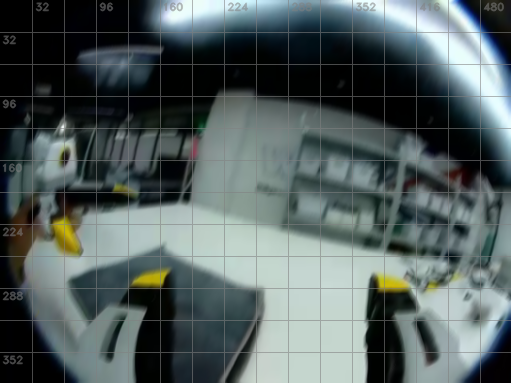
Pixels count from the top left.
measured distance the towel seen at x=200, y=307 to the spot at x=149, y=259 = 21.2 centimetres
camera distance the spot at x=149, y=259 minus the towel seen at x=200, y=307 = 9.2 centimetres
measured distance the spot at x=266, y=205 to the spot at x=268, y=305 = 243.3 centimetres
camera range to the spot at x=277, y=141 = 267.6 centimetres
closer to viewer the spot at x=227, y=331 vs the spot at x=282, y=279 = The spot at x=227, y=331
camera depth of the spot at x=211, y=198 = 271.1 centimetres
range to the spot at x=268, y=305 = 33.8 centimetres
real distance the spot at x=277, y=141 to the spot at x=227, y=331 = 273.8 centimetres
